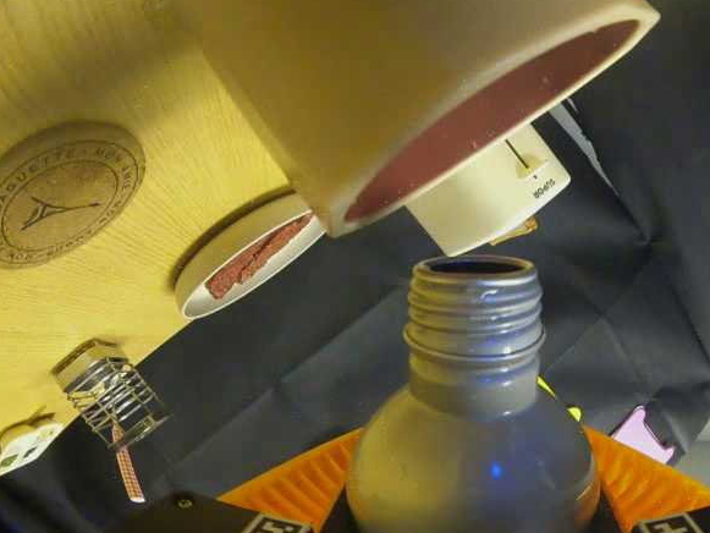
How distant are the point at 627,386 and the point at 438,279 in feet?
3.559

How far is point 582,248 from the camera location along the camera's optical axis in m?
0.836

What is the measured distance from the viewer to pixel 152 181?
0.183 metres

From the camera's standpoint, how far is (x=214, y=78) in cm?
14.3

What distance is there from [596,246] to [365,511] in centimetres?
97.1

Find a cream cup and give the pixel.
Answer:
(397, 22)

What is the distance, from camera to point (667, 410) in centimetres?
87.1

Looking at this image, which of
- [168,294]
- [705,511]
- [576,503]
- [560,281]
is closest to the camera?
[705,511]

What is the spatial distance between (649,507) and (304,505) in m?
0.087

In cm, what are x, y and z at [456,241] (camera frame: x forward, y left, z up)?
(48.0, -12.4, 3.6)

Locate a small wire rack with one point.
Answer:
[111,396]

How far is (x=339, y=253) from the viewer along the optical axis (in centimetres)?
69.8

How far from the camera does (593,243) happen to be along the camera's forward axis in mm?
846

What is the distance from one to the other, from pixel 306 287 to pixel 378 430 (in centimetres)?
59.5

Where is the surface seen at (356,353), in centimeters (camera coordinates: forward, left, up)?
(68.6, 0.2, -17.3)

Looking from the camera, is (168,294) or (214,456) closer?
(168,294)

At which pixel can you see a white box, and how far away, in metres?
[495, 194], 0.382 metres

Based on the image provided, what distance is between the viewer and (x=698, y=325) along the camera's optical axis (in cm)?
89.6

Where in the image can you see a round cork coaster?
(58, 194)

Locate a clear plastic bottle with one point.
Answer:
[468,474]

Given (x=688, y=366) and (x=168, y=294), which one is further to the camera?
(x=688, y=366)

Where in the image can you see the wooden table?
(4, 60)

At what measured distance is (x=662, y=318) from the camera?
0.888 m
